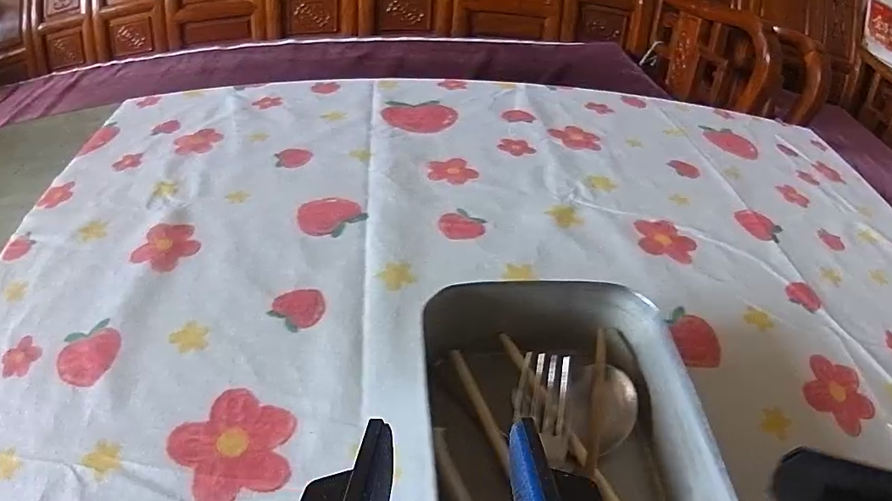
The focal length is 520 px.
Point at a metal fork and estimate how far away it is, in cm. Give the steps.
Pixel: (545, 376)
Endpoints: (513, 409), (567, 410)
Apparent span = √((567 − 513)² + (410 − 409)²) = 54 px
Actual span ≈ 2.6 cm
Depth = focal length × actual span ÷ apparent span = 520 × 2.6 ÷ 54 = 25.0 cm
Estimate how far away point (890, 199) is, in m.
0.79
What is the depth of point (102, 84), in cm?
87.8
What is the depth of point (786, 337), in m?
0.32
